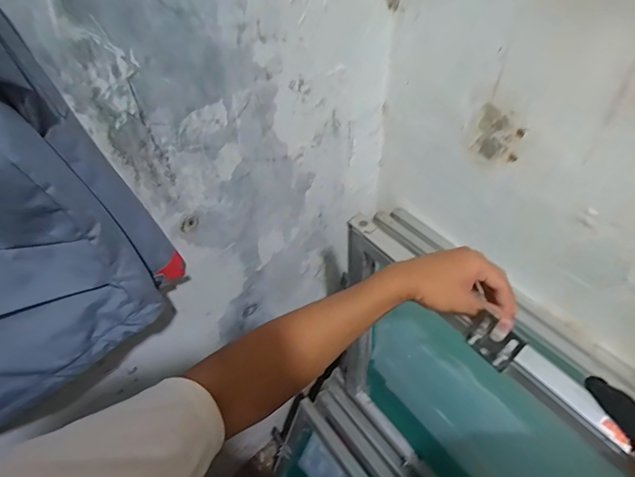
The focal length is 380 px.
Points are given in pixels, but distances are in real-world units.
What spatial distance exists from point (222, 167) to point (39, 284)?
27.0 centimetres

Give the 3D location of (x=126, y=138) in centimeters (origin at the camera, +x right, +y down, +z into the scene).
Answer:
(-22.4, -11.7, 45.1)

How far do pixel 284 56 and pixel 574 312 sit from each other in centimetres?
58.4

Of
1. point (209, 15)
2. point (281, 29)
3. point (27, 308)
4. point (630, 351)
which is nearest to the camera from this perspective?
point (27, 308)

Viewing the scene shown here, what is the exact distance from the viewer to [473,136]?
1.975 ft

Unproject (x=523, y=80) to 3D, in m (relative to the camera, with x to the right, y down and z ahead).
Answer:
(0.276, -0.211, 0.515)

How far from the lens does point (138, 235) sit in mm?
497

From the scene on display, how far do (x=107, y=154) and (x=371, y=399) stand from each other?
33.05 inches

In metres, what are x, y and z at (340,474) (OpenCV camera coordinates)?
(0.063, 0.631, 1.032)

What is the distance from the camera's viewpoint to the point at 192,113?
0.483 meters

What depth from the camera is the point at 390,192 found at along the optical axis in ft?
2.805

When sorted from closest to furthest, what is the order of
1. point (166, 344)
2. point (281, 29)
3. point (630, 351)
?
1. point (281, 29)
2. point (630, 351)
3. point (166, 344)

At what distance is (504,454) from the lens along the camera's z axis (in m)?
0.592

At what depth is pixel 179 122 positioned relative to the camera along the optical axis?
1.578 ft

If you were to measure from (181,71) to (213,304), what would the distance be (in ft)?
1.390

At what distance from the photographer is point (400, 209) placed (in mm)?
852

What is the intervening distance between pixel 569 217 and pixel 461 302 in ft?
0.862

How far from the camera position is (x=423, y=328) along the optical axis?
0.589 m

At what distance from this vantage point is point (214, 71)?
47.5cm

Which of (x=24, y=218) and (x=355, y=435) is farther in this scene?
(x=355, y=435)

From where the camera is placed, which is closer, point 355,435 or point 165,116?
point 165,116

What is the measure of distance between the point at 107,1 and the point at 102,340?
14.79 inches
